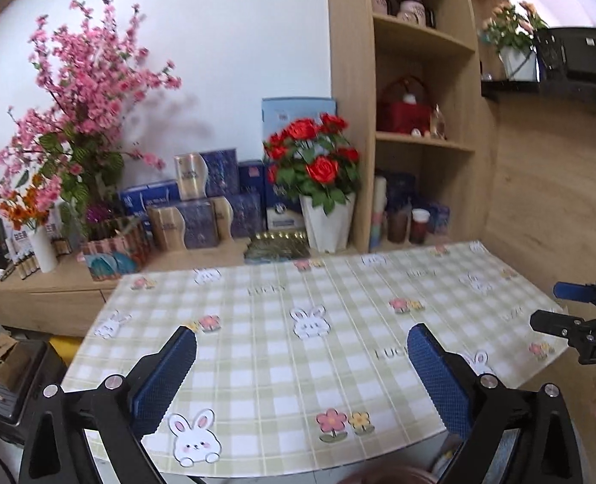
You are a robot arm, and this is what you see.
From the camera's viewpoint, is the spot at pixel (251, 183) closer in than the spot at pixel (298, 471)? (Y/N)
Answer:
N.
Find which of the spot at pixel (512, 160) and the spot at pixel (112, 183) lies farther from the camera.
Answer:
The spot at pixel (112, 183).
Does the gap between the lens and the spot at pixel (191, 410) exceed 19 in? (Y/N)
Answer:
N.
